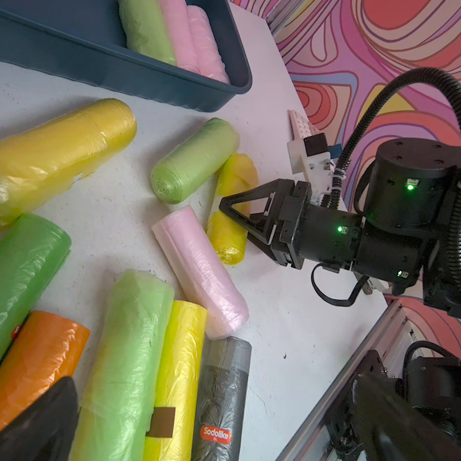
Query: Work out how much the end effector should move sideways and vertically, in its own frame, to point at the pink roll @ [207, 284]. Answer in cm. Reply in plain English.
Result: The in-plane displacement from the gripper axis to the pink roll @ [207, 284] amounts to 0.6 cm to the left and 8.3 cm down.
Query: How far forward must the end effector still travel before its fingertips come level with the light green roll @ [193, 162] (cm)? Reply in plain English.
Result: Close to 25.9 cm.
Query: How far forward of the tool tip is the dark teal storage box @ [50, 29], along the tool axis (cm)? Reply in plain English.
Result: Still 20.9 cm.
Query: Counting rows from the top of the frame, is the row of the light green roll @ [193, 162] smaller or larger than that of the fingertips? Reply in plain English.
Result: The row number is smaller for the light green roll @ [193, 162].
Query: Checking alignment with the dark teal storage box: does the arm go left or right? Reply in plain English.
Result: Hmm, left.
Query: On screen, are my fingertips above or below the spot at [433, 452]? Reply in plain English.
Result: In the photo, the fingertips are above the spot at [433, 452].
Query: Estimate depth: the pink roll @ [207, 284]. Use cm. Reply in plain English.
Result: Close to 28.4 cm.
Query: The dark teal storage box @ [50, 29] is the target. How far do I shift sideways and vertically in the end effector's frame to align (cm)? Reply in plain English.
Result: The alignment correction needed for the dark teal storage box @ [50, 29] in the gripper's frame is 13.1 cm to the left and 12.3 cm up.
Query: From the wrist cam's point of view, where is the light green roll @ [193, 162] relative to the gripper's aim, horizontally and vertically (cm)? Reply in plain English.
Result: Jog 2.2 cm to the left and 1.1 cm up.
